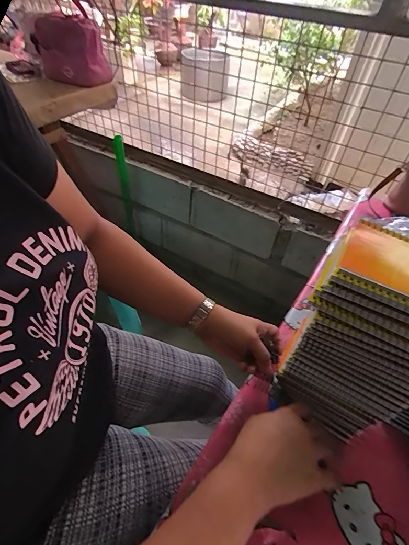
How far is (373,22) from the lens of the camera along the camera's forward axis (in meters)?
0.70

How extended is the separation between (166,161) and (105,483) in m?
1.19

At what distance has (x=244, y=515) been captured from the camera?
265 mm

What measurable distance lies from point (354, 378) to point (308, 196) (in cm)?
85.6

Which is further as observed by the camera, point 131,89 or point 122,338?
point 131,89

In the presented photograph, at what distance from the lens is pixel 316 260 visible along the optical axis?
1.13 meters

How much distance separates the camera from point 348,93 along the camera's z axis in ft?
2.71

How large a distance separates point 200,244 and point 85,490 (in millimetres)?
1105

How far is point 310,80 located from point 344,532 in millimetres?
1010

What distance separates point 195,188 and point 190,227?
20.9cm

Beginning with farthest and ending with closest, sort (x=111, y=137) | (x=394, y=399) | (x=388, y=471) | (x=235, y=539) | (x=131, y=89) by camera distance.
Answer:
(x=111, y=137), (x=131, y=89), (x=388, y=471), (x=394, y=399), (x=235, y=539)

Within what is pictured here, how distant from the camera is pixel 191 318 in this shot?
42.4 cm

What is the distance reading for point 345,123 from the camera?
87.8 cm

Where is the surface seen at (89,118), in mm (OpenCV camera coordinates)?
(-530, -708, 1357)

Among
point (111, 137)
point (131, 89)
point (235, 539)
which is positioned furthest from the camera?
point (111, 137)

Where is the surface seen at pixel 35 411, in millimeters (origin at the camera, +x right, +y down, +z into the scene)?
(-126, 104, 221)

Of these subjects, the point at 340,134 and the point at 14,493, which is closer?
the point at 14,493

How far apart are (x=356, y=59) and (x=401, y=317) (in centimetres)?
80.7

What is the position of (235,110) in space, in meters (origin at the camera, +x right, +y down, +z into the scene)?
(0.104, -0.554, 1.007)

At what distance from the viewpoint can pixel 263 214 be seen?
3.778 feet

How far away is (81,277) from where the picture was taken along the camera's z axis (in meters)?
0.29

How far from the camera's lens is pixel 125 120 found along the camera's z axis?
50.01 inches

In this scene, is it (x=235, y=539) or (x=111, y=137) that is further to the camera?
(x=111, y=137)
